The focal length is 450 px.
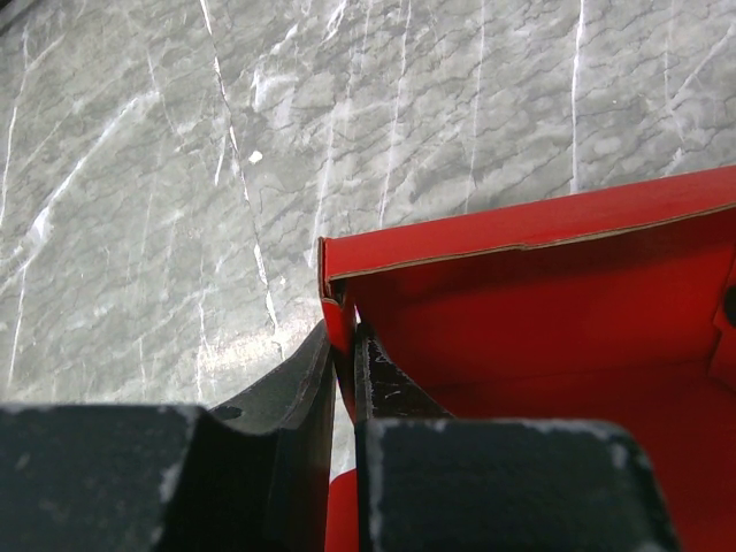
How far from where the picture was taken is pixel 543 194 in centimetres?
18.1

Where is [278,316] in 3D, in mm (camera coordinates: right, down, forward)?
(-38, 16, 196)

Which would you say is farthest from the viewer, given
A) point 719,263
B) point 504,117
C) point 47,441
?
point 504,117

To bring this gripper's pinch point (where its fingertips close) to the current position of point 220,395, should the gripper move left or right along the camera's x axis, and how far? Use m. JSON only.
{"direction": "left", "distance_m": 0.058}

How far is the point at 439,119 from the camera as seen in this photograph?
0.195 m

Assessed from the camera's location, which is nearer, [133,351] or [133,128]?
[133,351]

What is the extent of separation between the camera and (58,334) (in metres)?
0.218

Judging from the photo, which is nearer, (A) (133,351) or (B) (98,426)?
(B) (98,426)

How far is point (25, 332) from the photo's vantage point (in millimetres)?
222

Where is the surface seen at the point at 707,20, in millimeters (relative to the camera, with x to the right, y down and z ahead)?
(136, -103, 178)

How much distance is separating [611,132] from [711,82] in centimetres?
4.1

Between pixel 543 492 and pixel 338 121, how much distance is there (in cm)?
19.6

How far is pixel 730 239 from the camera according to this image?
0.134 metres

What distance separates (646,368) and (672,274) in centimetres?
3.9

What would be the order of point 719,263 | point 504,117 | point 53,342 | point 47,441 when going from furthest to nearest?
point 53,342 > point 504,117 > point 719,263 > point 47,441

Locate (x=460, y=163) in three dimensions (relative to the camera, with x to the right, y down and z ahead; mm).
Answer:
(40, -49, 190)

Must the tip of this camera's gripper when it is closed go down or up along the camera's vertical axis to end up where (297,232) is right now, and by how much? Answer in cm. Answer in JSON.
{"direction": "up", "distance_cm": 3.8}

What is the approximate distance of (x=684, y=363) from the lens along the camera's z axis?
15.9cm

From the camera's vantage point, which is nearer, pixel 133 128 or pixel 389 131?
pixel 389 131

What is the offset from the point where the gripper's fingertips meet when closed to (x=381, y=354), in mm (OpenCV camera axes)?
(10, 1, -38)

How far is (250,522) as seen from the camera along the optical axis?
0.045m

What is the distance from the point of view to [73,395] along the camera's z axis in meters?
0.211

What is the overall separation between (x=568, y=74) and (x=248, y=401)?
184mm

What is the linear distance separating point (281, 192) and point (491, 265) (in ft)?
0.341

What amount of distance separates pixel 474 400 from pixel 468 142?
4.18 inches

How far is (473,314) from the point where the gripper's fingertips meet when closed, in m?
0.044

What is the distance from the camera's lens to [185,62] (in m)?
0.228
